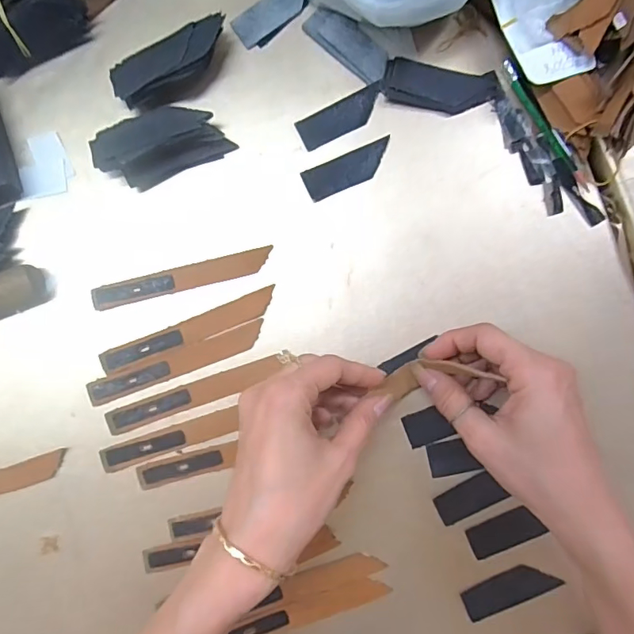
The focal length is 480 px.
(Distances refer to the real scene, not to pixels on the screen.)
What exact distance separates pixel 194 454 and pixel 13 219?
0.660 feet

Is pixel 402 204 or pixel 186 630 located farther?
pixel 402 204

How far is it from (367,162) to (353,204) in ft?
0.100

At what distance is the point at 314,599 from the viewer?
322 mm

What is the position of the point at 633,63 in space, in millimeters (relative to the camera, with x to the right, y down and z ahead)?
(197, -158, 301)

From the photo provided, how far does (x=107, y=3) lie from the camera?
33.5 centimetres

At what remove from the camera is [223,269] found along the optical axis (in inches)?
13.08

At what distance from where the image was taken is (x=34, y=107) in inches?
13.16

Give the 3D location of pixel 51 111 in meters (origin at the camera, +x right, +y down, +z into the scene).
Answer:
(-0.184, -0.142, 0.335)

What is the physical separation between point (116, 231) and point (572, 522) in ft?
1.071

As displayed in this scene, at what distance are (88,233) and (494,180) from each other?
0.928 ft

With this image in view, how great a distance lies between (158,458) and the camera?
32.5 cm

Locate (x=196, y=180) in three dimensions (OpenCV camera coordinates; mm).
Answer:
(-83, -95, 335)

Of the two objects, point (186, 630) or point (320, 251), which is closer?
point (186, 630)

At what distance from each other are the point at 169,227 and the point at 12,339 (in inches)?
5.17

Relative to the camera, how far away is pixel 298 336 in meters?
0.330

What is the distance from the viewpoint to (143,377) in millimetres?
327

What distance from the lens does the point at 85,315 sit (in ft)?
1.081

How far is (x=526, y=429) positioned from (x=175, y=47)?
320 mm

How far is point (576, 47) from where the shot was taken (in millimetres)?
307

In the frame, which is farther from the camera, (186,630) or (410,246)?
(410,246)
